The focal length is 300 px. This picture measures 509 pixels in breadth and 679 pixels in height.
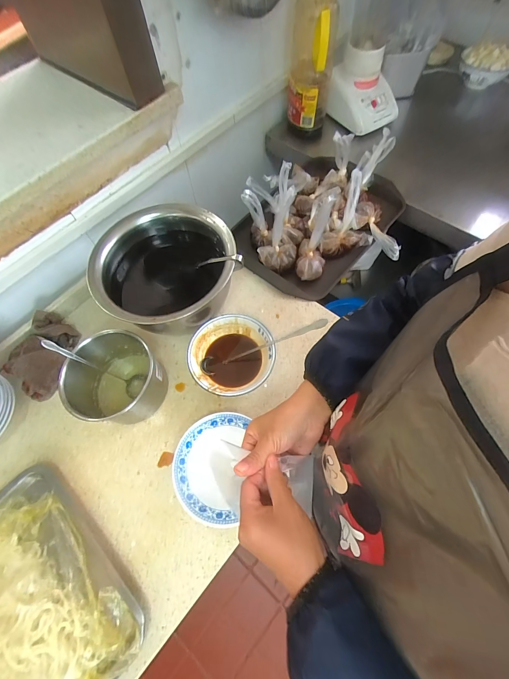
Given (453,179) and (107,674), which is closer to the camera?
(107,674)

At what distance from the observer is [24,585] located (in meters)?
0.437

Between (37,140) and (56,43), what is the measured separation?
12.65 inches

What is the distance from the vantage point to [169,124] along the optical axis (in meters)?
0.629

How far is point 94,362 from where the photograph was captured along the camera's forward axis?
0.544 m

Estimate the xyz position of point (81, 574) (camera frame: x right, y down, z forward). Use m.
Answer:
(-0.271, 0.368, 0.464)

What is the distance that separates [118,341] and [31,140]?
15.79 inches

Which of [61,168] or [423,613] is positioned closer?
[423,613]

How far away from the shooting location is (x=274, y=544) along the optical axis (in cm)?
26.1

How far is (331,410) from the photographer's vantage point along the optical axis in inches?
13.47

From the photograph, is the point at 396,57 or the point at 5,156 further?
the point at 396,57

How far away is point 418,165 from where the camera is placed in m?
1.103

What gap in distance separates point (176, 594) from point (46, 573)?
0.206m

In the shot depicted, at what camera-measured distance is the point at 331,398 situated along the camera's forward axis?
33.6 cm

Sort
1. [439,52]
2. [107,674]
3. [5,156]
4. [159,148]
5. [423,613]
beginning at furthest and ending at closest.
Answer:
[439,52] > [159,148] > [5,156] > [107,674] > [423,613]

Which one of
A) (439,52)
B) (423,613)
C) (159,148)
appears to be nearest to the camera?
(423,613)

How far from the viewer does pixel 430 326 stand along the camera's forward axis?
228 millimetres

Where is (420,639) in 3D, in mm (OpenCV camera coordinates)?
(100, 181, 179)

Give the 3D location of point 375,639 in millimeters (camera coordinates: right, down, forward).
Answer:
(87, 215, 212)

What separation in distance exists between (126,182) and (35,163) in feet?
0.602

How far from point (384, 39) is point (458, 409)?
0.954m

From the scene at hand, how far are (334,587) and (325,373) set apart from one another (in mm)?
189

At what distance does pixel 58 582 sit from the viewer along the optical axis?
45.3 cm
